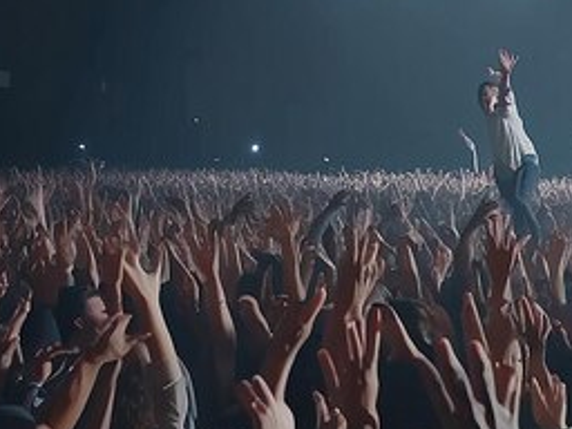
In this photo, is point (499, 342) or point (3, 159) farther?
point (3, 159)

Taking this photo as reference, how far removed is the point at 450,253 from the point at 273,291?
3.85ft

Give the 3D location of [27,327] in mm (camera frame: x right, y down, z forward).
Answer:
(-1065, 474, 4301)

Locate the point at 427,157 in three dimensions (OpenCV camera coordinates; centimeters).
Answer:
(300, -121, 2055)

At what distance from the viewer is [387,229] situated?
7986mm

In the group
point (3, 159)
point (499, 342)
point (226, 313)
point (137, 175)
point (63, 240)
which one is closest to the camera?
point (499, 342)

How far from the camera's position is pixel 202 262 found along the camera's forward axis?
3866mm

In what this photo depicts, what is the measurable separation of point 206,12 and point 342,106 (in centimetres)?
339

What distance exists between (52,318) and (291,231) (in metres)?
1.07

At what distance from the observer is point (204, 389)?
4186mm

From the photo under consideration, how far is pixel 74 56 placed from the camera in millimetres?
19822

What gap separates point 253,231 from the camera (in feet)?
22.3

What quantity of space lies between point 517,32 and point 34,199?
590 inches

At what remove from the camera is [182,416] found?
9.68 ft

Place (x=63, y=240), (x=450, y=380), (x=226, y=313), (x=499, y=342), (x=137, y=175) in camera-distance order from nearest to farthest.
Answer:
(x=450, y=380) → (x=499, y=342) → (x=226, y=313) → (x=63, y=240) → (x=137, y=175)

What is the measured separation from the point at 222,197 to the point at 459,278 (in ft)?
18.8

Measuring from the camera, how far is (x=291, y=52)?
68.7ft

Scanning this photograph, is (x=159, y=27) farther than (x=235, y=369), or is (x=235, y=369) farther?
(x=159, y=27)

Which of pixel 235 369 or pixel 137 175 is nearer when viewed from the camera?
pixel 235 369

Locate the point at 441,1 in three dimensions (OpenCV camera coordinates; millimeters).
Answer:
(3290, -4526, 20564)

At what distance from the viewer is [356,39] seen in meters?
21.0

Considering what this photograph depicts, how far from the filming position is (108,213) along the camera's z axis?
8419 mm

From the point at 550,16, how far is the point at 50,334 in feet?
55.9
